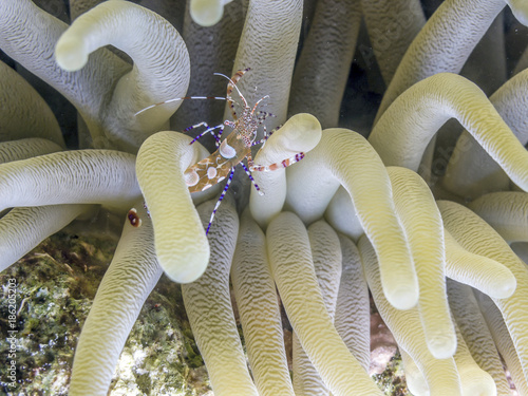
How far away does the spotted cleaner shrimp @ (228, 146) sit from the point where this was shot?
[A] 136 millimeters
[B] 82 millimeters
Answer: [B]
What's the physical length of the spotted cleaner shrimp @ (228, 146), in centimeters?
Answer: 2.3 centimeters
